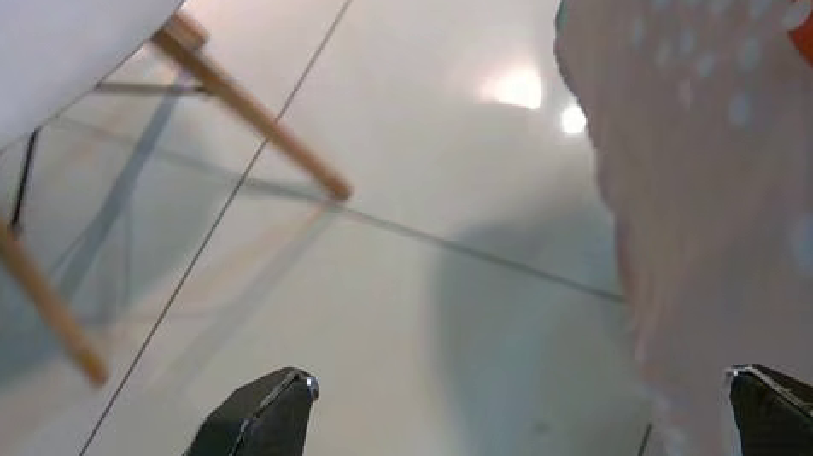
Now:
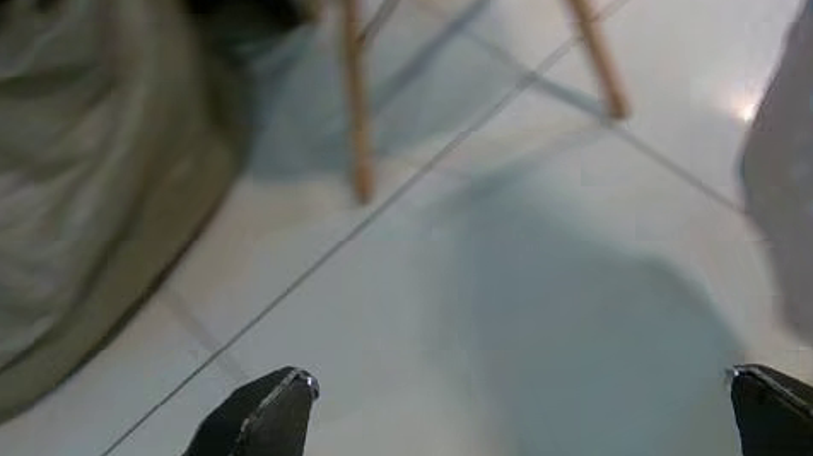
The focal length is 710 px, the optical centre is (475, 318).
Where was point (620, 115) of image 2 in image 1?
[343, 196]
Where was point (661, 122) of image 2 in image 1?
[387, 189]
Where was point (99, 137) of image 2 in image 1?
out of view
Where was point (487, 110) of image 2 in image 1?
[205, 232]
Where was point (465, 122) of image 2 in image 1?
[186, 253]
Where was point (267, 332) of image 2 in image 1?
out of view
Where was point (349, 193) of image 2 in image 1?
[82, 376]
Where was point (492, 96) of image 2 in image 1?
[206, 215]
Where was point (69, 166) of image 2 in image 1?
out of view
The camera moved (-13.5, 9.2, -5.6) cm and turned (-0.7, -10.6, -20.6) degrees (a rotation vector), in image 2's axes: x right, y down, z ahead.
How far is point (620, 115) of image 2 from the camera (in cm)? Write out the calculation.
Match in image 1: (343, 196)
Lens distortion: small
Without the rotation = (343, 196) rotated by (0.7, 10.6, 20.6) degrees = (525, 174)
Parallax in x = 525 - 620 = -95 px
Pixels from centre = 525 - 475 = 50 px
Depth = (focal length * move right - pixels from centre * move ahead) / parallax = (710 * (-13.5) - 50 * (-5.6)) / (-95) = (-9585 - (-280)) / (-95) = -9305 / (-95) = 97.9 cm
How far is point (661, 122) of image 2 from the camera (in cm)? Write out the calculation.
Match in image 1: (387, 189)
Lens distortion: small
Without the rotation = (387, 189) rotated by (0.7, 10.6, 20.6) degrees = (569, 181)
Parallax in x = 569 - 661 = -92 px
Pixels from centre = 569 - 475 = 94 px
Depth = (focal length * move right - pixels from centre * move ahead) / parallax = (710 * (-13.5) - 94 * (-5.6)) / (-92) = (-9585 - (-526.4)) / (-92) = -9058.6 / (-92) = 98.5 cm
